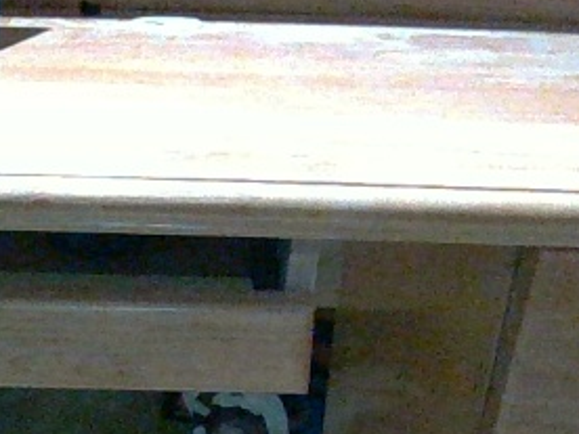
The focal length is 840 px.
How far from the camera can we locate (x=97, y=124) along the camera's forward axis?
1.419 ft

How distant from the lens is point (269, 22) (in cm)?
75.5

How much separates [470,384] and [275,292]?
0.443 ft

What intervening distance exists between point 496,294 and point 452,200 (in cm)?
7.6

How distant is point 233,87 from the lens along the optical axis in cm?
53.0

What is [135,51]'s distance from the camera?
61.1 centimetres

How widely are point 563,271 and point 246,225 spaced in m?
0.15

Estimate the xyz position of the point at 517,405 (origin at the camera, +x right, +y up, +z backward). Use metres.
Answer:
(0.112, -0.094, -0.417)

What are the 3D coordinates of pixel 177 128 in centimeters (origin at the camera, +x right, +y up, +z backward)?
(-5.8, 4.4, -43.3)

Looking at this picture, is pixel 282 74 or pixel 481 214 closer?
pixel 481 214

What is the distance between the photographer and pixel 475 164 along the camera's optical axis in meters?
0.41

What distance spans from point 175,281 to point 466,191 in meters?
0.13

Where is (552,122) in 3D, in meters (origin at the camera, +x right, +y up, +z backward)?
(0.144, 0.051, -0.490)

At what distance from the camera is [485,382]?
43.2cm

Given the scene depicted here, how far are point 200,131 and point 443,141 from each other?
0.12 m

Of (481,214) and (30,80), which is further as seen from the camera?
(30,80)

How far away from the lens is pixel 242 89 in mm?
525

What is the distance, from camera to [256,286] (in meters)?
0.38

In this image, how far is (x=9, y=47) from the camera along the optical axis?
60.3 centimetres

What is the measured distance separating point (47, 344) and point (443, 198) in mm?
180
